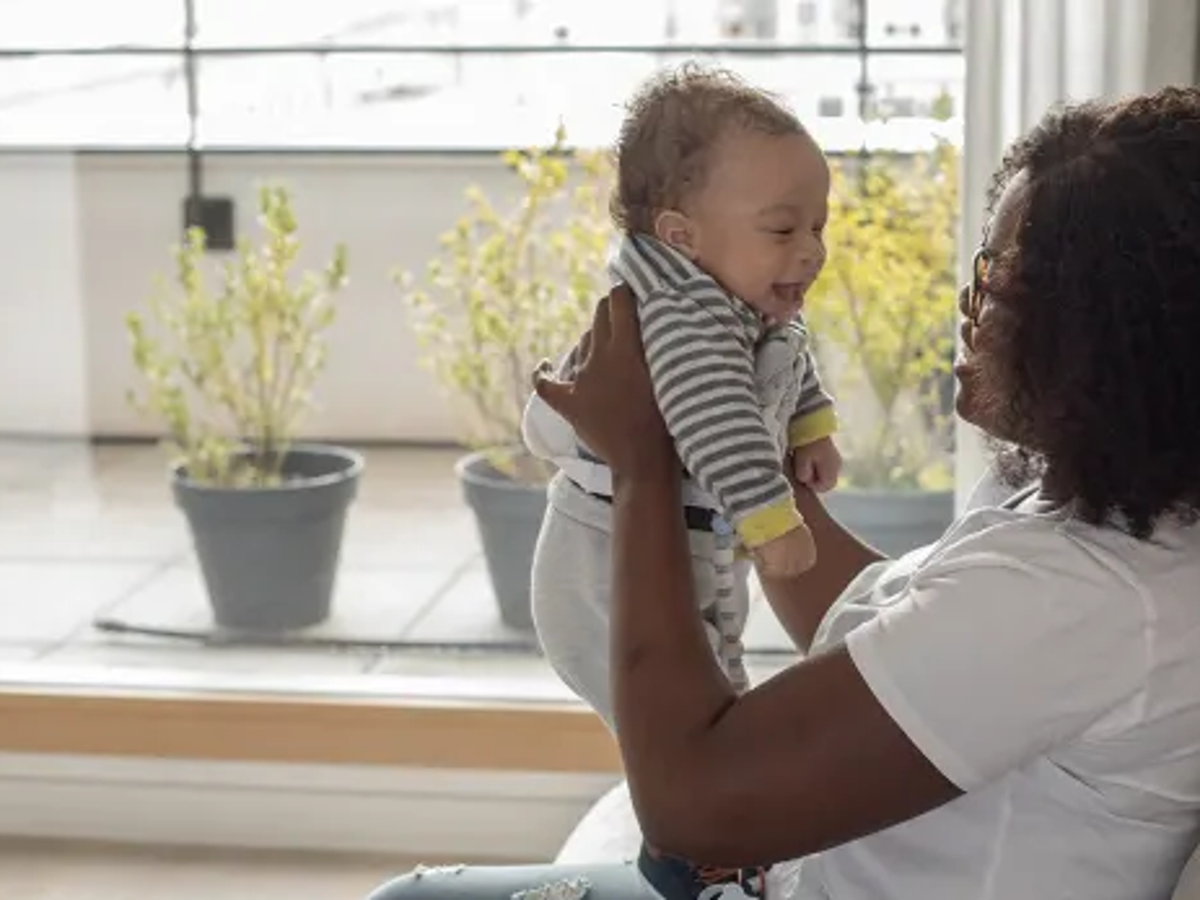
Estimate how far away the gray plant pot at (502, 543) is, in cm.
353.3
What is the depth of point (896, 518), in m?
3.35
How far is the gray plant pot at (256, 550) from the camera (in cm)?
360.9
